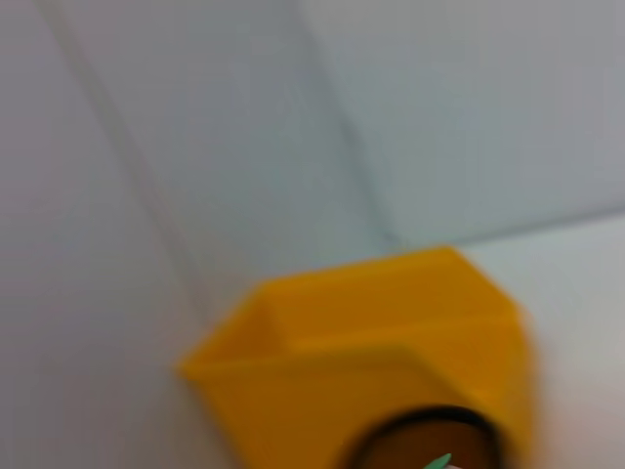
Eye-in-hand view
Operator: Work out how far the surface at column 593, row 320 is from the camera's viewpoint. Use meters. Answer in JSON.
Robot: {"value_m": 0.495}
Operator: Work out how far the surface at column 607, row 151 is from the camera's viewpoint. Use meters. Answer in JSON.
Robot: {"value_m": 0.687}
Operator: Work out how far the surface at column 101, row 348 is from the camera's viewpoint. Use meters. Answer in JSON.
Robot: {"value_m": 0.394}
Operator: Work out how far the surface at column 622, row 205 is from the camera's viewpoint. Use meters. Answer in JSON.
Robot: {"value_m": 0.676}
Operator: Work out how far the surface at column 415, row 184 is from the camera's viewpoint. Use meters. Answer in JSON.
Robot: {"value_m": 0.783}
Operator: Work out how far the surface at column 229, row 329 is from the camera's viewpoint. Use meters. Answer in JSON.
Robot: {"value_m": 0.496}
